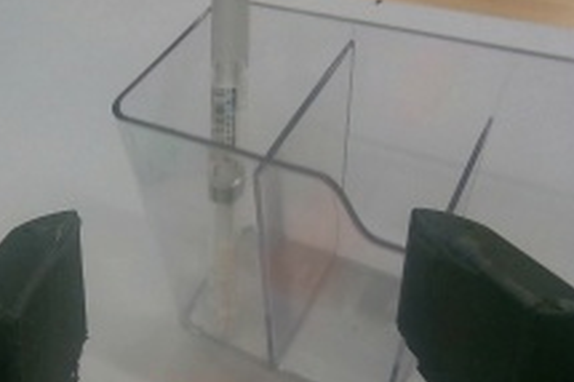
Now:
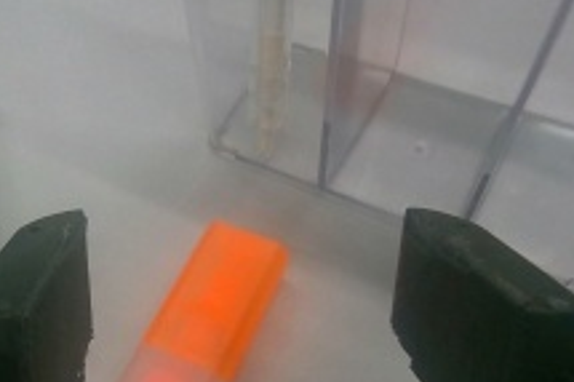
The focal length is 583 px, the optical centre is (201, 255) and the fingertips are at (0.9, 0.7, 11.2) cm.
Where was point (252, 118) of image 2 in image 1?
[212, 305]
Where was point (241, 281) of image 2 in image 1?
out of view
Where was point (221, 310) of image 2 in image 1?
out of view
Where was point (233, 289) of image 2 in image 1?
out of view
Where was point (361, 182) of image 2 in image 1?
[306, 359]
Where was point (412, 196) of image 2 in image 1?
[347, 371]
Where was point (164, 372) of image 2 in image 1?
out of view
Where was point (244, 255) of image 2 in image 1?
out of view
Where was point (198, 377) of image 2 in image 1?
out of view
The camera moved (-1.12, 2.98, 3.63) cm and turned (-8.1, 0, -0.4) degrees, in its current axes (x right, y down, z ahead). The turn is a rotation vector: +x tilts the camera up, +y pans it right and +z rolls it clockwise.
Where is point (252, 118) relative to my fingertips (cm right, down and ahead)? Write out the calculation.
Match in image 1: (212, 305)
Lens distortion: small
With the camera's turn undone = (212, 305) rotated by (8.1, 0, 0.4) degrees = (212, 223)
Shift in y = 223 - 118 = 105 px
Pixels from centre = 223 - 255 = -32 px
Depth = (focal length * move down - pixels from centre * move ahead) / shift = (583 * 2.98 - (-32) * 3.63) / 105 = (1737.34 - (-116.16)) / 105 = 1853.5 / 105 = 17.7 cm
Right of the camera = (x - centre x) * depth / focal length = (252 - 201) * 17.7 / 583 = 1.5 cm
Down from the camera = (y - centre y) * depth / focal length = (118 - 255) * 17.7 / 583 = -4.2 cm
Offset = (right, down, depth) - fingertips = (1.5, -4.2, 17.7) - (0.9, 0.7, 11.2) = (0.6, -4.9, 6.5) cm
Is that point where the fingertips would close? no
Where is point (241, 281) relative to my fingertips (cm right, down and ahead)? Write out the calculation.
Match in image 1: out of view, so can't triangulate
Depth: about 14.7 cm
Right of the camera = (x - centre x) * depth / focal length = (241 - 201) * 14.7 / 583 = 1.0 cm
Down from the camera = (y - centre y) * depth / focal length = (281 - 255) * 14.7 / 583 = 0.7 cm
Offset = (right, down, depth) - fingertips = (1.0, 0.7, 14.7) - (0.9, 0.7, 11.2) = (0.1, 0.0, 3.5) cm
Is that point where the fingertips would close? no
